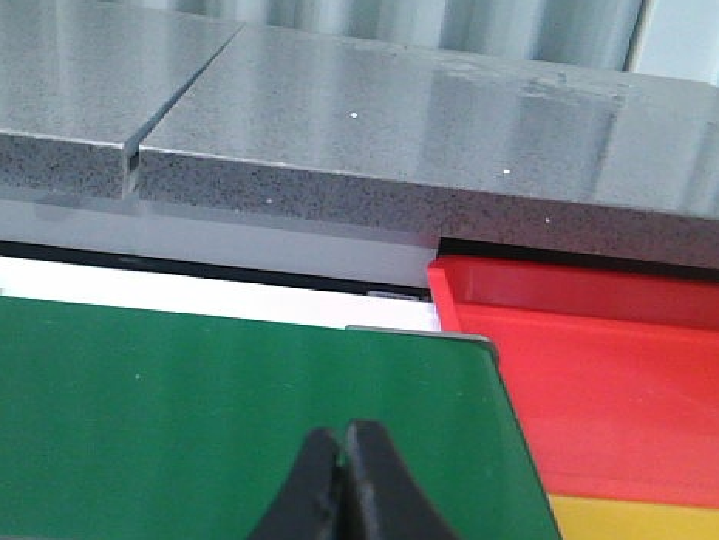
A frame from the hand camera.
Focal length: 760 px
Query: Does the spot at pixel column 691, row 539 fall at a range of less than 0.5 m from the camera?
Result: yes
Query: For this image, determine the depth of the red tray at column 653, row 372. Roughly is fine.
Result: 0.52 m
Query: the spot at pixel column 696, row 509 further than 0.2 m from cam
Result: yes
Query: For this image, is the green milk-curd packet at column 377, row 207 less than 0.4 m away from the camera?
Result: not visible
